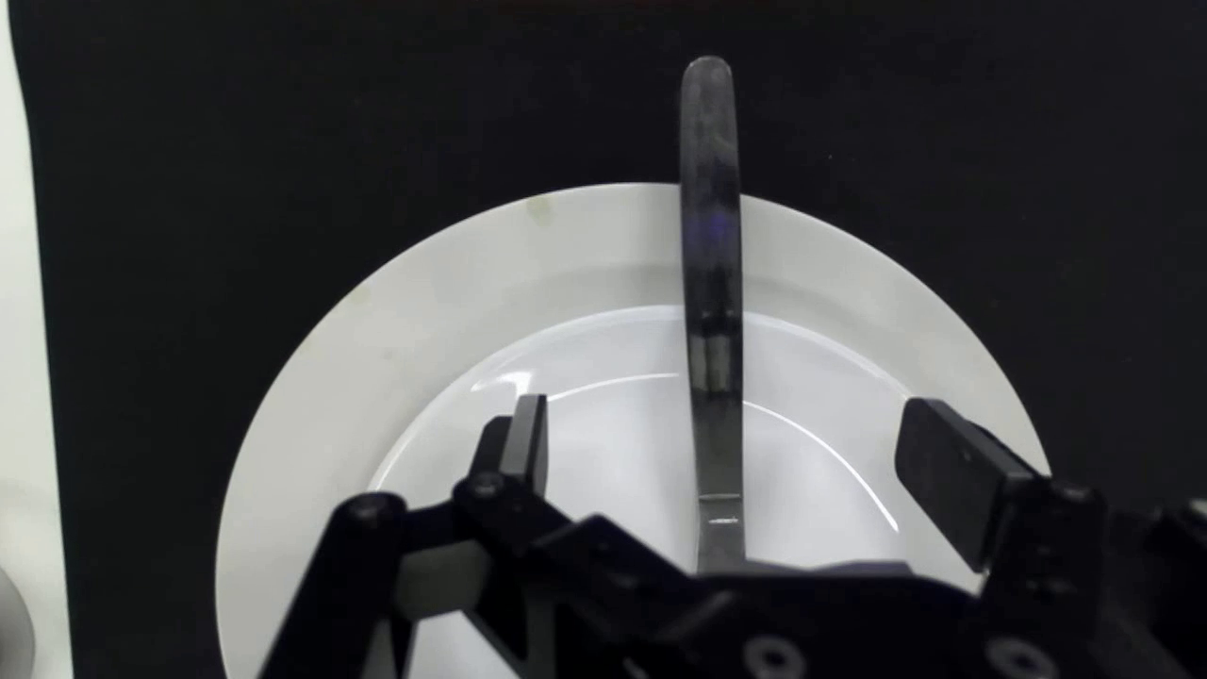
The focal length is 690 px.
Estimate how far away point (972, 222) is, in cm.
19.8
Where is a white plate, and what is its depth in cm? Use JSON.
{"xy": [521, 305], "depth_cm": 18.6}
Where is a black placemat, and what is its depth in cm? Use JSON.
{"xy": [270, 135], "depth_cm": 19.6}
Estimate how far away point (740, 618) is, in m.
0.079
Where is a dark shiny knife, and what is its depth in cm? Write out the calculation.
Position in the image: (710, 190)
Edge pixels: (686, 314), (741, 313)
Apparent size = √((741 − 686)² + (314 − 313)²) = 55 px
Actual size ≈ 1.4 cm
Distance = focal length × actual size ÷ apparent size = 690 × 1.4 ÷ 55 = 17.6 cm
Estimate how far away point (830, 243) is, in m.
0.177
